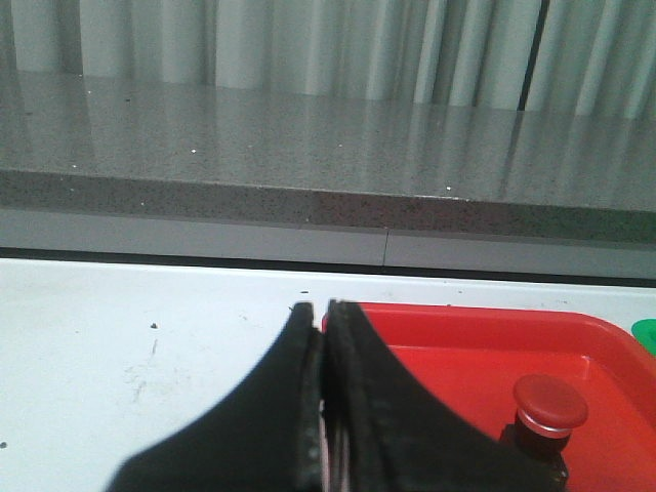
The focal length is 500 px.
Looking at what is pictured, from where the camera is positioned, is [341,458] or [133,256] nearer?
[341,458]

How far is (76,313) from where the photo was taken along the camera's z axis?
44.8cm

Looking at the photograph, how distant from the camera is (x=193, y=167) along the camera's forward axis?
1.804ft

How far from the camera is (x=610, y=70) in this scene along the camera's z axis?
1128 millimetres

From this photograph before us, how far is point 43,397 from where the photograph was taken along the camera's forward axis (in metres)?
0.35

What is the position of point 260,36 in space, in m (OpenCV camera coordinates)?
(-0.144, -0.397, 1.072)

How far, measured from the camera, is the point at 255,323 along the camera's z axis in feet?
1.49

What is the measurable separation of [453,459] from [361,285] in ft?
1.55

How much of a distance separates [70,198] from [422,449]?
20.78 inches

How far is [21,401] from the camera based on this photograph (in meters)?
0.35

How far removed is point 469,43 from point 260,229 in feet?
2.52

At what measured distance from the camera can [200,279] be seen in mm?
518

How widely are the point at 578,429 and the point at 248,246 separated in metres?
0.35

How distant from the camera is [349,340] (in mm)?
97

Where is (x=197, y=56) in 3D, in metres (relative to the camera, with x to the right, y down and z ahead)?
(-0.286, -0.362, 1.100)

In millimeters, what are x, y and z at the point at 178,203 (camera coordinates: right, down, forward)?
(-154, -20, 518)

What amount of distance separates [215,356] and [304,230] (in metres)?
0.18

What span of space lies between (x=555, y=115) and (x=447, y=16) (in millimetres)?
324

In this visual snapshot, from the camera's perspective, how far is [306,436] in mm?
68

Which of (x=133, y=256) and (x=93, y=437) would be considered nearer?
(x=93, y=437)

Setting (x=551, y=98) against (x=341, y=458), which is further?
(x=551, y=98)

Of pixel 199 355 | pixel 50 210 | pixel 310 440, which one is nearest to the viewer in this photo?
pixel 310 440

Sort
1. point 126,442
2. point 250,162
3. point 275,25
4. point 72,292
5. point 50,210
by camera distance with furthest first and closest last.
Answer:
point 275,25 > point 250,162 > point 50,210 > point 72,292 > point 126,442
